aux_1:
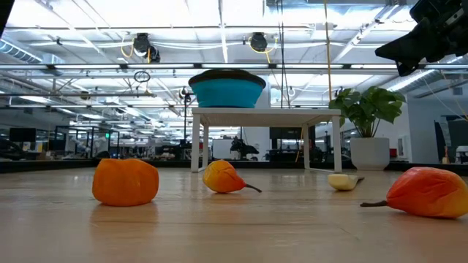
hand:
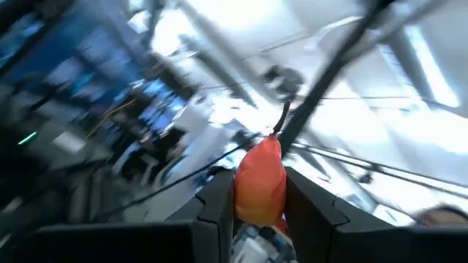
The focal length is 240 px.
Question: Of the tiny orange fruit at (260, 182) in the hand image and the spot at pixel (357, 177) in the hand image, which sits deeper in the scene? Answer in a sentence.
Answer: I'd go with the spot at pixel (357, 177) in the hand image.

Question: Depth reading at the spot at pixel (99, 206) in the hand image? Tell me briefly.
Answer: Looks like 0.77 meters.

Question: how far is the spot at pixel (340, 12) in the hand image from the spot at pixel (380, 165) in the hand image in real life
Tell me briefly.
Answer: Roughly 2.59 meters.

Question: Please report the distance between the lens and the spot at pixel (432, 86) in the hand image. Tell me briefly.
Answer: Roughly 2.11 meters.

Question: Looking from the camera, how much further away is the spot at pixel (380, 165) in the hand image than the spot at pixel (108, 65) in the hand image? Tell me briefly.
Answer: Looks like 2.75 meters.

